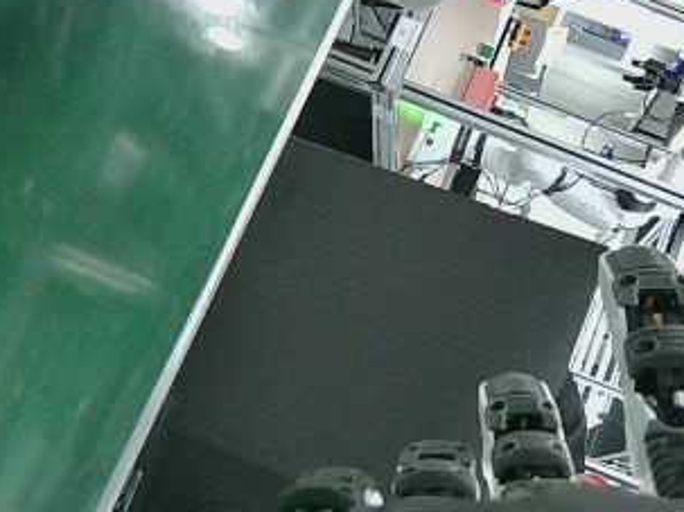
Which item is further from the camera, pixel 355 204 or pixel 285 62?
pixel 355 204

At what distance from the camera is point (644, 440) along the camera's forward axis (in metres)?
0.195

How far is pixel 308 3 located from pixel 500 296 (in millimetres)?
426

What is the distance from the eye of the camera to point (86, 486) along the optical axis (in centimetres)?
24.4

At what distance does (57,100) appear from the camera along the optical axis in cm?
15.1

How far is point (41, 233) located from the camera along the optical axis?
6.43 inches

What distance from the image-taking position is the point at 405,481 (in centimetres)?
21.1

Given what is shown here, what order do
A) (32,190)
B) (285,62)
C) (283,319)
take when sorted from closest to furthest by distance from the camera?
(32,190)
(285,62)
(283,319)

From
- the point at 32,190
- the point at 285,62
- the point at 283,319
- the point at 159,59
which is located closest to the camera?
the point at 32,190

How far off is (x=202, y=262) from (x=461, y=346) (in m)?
0.417

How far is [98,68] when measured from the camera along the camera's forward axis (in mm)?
160

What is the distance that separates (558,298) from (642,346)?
18.17 inches

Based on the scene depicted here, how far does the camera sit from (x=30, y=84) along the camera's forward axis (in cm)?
14.3

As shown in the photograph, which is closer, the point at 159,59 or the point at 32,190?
the point at 32,190

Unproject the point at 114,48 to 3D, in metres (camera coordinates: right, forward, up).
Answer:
(-0.034, 0.162, 0.031)

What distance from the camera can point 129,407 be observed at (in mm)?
253

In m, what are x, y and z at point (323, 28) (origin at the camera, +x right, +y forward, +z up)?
(-0.005, 0.292, 0.063)

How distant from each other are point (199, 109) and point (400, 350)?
1.542 feet

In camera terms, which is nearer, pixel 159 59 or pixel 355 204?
pixel 159 59

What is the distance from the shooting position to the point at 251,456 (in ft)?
2.215

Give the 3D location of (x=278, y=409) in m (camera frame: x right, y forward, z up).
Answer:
(-0.039, 0.677, -0.097)

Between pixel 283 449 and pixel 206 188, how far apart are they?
1.484ft

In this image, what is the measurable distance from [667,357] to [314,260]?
0.498 meters
